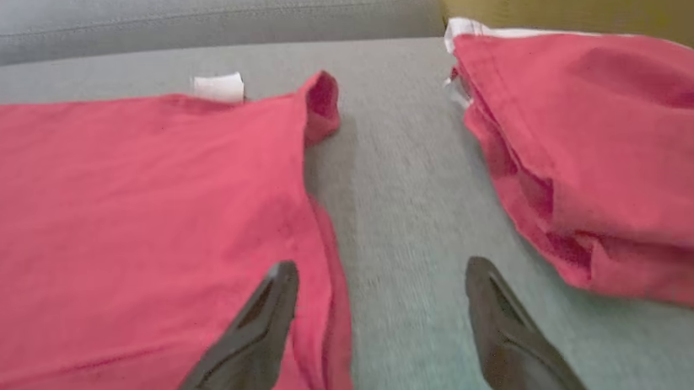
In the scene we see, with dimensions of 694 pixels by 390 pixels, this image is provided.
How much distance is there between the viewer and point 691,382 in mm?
123

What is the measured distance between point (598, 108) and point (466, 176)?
63mm

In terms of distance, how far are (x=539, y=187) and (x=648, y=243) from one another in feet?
0.141

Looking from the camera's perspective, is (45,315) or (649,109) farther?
(649,109)

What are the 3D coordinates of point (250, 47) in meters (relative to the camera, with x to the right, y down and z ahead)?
(-0.071, -0.109, 0.328)

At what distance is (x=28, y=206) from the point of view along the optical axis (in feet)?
0.602

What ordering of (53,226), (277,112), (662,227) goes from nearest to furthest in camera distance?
(662,227)
(53,226)
(277,112)

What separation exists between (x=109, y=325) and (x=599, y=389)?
165 mm

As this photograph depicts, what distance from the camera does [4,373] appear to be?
0.130 meters

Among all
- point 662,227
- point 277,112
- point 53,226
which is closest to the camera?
point 662,227

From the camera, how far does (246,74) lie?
0.283 metres

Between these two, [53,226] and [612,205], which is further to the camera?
[53,226]

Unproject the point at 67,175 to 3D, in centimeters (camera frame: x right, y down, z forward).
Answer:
(-12.7, -0.8, 19.8)

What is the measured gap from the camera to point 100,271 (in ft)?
0.519

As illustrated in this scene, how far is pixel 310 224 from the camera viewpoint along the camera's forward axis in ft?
0.517

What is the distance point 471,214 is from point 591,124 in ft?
0.206

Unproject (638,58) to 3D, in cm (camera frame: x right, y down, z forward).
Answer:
(14.3, -6.7, 19.9)

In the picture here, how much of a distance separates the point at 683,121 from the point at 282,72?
225mm

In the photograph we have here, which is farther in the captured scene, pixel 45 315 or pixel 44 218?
pixel 44 218

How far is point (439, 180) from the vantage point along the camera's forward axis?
0.636ft

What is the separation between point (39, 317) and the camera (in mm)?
144

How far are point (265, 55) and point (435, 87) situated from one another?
128 mm

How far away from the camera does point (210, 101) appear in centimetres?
23.9
